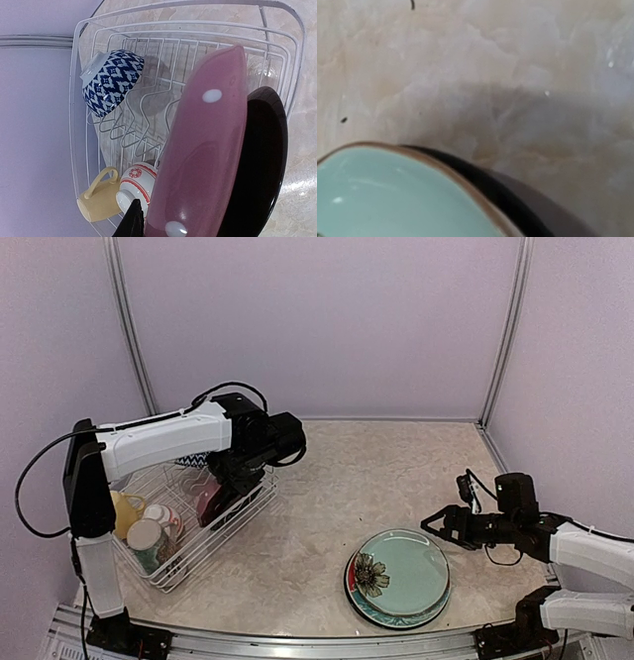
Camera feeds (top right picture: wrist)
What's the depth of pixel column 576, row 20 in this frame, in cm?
18.6 cm
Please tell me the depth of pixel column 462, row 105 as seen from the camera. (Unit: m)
0.218 m
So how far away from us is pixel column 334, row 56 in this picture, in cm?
29.1 cm
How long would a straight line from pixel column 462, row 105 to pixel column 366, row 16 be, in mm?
101 mm
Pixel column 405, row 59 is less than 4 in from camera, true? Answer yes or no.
No
